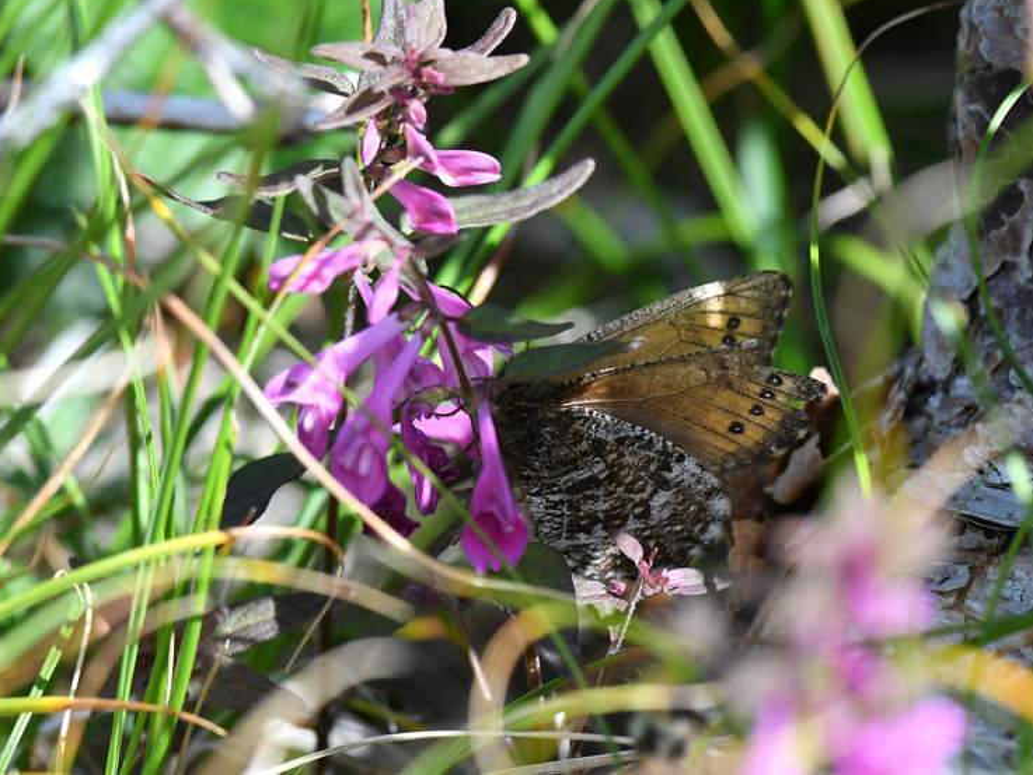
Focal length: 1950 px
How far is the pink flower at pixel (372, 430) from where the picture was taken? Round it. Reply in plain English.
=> The camera is 7 inches from the pink flower at pixel (372, 430).
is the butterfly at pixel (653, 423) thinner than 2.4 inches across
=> Yep.
